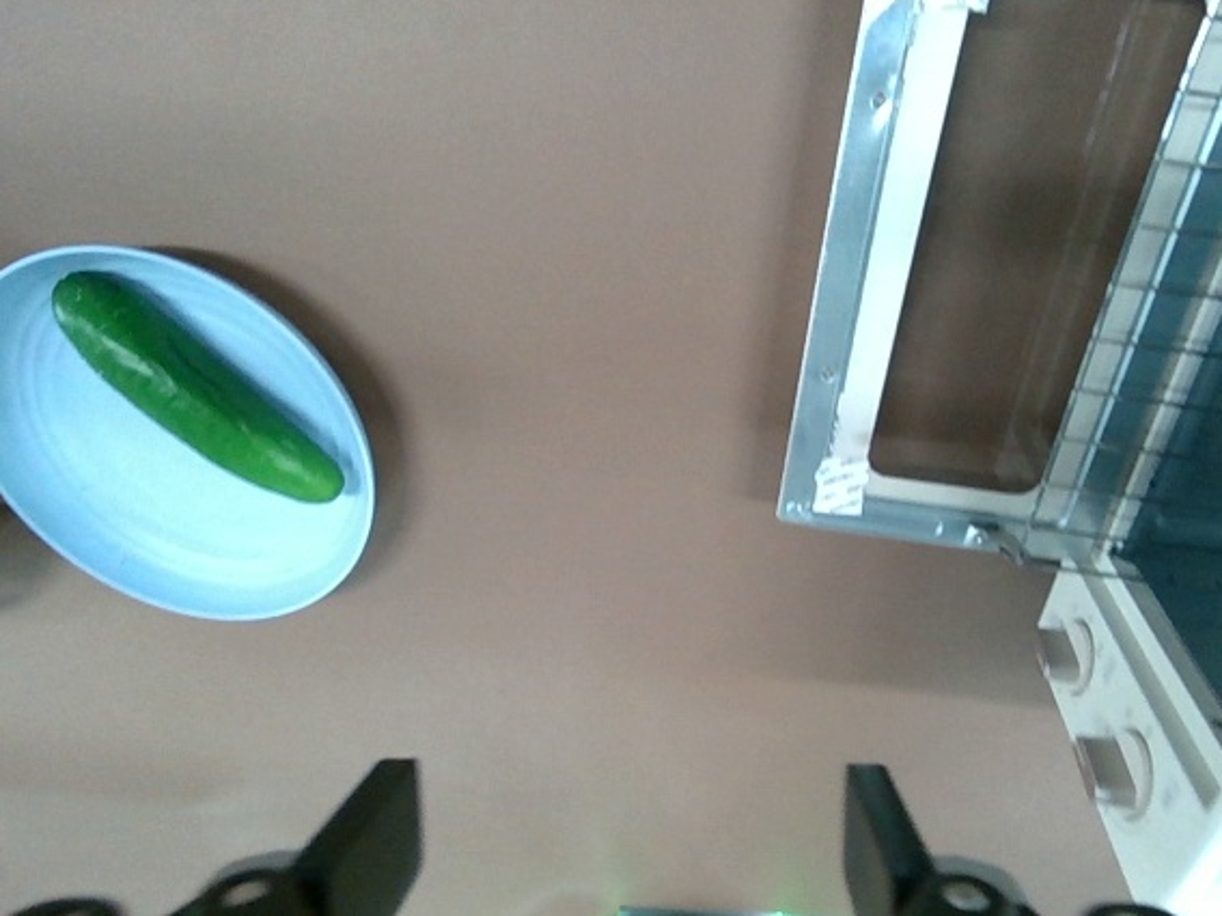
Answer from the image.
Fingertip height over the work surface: 0.302 meters.
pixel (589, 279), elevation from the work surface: 0.000 meters.
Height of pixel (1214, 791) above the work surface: 0.201 meters.
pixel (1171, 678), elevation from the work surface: 0.153 meters.
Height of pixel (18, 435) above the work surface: 0.016 meters.
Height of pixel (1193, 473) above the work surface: 0.047 meters.
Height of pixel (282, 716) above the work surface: 0.000 meters.
